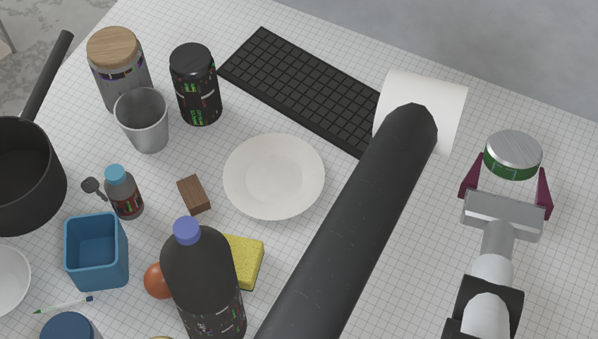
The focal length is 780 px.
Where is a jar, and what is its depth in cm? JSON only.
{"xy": [195, 84], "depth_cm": 122.4}
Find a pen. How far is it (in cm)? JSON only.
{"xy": [64, 305], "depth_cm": 115.6}
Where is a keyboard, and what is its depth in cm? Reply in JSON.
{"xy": [304, 90], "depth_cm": 134.3}
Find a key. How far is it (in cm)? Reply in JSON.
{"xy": [92, 187], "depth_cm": 126.6}
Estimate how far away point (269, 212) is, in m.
1.224
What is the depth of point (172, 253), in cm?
90.6
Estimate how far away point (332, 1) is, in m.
1.395
